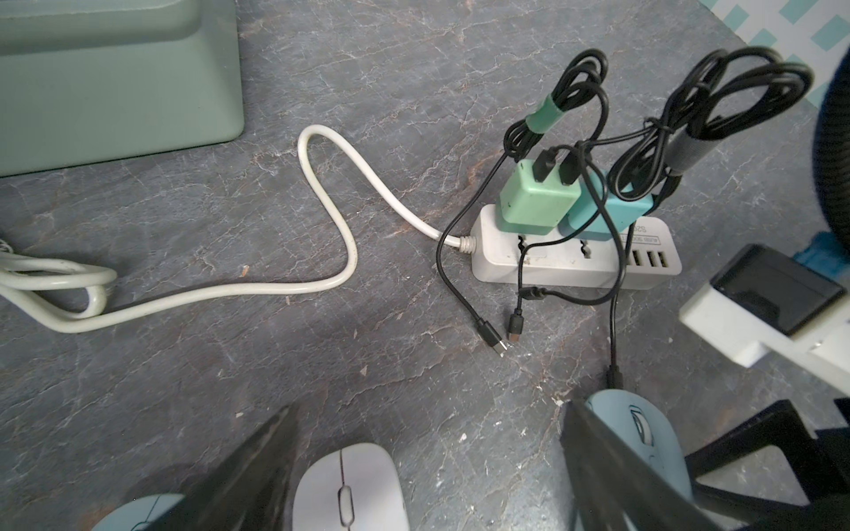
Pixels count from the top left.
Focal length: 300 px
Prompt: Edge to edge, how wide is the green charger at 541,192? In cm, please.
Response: Around 4.4 centimeters

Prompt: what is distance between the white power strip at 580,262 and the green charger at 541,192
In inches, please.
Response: Around 2.7 inches

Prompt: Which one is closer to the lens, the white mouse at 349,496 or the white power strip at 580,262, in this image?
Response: The white mouse

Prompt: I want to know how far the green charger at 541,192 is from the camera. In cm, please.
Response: Around 18.0 centimeters

